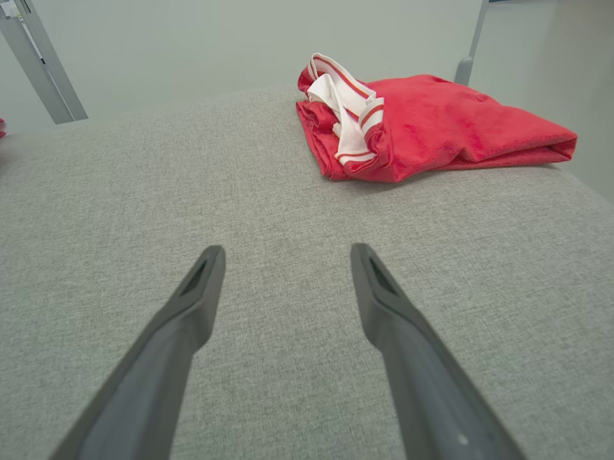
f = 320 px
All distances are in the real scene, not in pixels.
Please determine how far apart pixel (609,303) and pixel (533,18) are.
Roughly 316.1 cm
How far is pixel (609,303) from where the picture was taken?
Roughly 18.2 cm
Say which is more distant from the camera: pixel (594,437) or pixel (533,18).
Pixel (533,18)
Can you tell if pixel (263,251) is more than 29 cm away from the camera?
No
